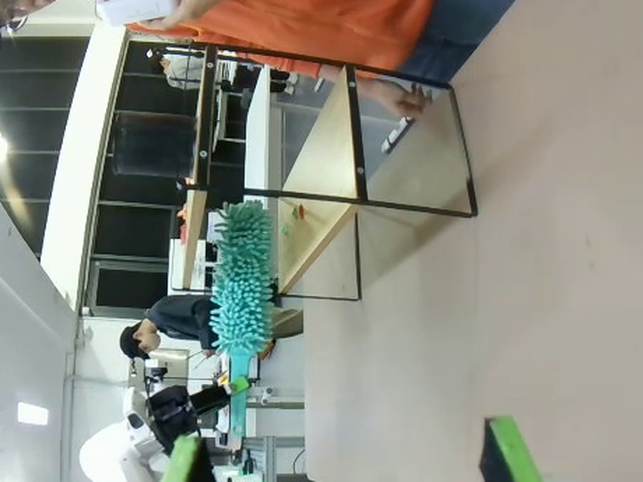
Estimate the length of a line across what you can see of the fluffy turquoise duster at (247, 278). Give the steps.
Actual size: about 9.7 cm
Edge pixels: (214, 278), (271, 278)
Size in pixels = 271 - 214 = 57 px
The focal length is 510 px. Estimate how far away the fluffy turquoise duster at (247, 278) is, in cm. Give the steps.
Depth = focal length * actual size / size in pixels = 510 * 9.7 / 57 = 86.8 cm
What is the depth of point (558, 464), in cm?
40.9
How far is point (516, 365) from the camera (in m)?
0.487
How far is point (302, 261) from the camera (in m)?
0.763
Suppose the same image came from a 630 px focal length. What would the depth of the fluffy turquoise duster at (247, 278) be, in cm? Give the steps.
Depth = focal length * actual size / size in pixels = 630 * 9.7 / 57 = 107.2 cm
